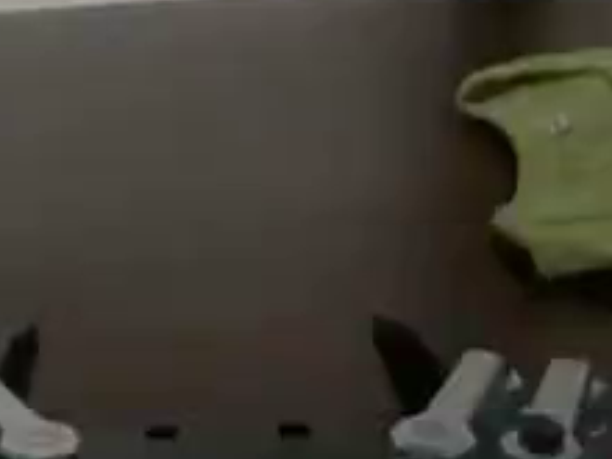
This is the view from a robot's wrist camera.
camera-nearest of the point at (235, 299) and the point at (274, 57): the point at (235, 299)
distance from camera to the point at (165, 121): 0.551 m
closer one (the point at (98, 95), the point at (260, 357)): the point at (260, 357)
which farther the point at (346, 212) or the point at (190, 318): the point at (346, 212)
